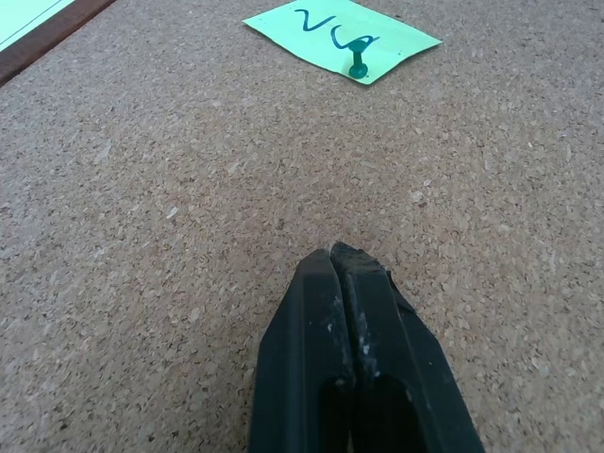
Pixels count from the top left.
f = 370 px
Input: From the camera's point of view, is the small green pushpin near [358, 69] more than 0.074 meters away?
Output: Yes.
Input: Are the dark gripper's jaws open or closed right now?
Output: closed together
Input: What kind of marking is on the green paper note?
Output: dark handwritten strokes
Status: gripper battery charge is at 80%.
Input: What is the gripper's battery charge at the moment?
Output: The gripper's battery charge is at 80%.
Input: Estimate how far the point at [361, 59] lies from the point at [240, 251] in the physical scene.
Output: 0.098 meters.
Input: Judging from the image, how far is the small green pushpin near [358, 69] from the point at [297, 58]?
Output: 0.030 meters.
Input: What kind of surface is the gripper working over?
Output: a brown cork board
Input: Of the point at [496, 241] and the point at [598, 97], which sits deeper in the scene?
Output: The point at [598, 97].
